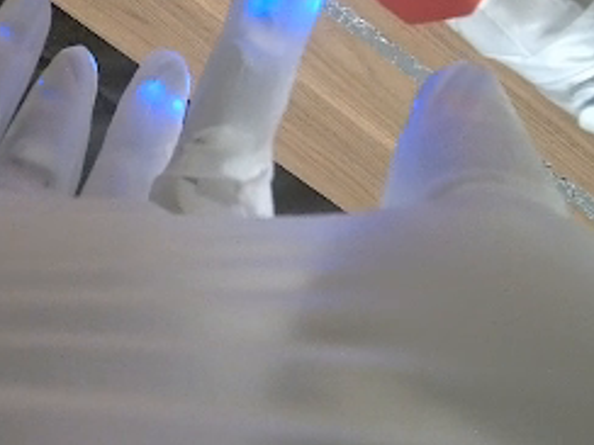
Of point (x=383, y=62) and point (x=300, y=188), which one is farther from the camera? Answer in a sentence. Point (x=300, y=188) is farther.
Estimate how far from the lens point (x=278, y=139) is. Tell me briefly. About 622 mm.
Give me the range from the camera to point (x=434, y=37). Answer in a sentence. I'd estimate 398 mm.
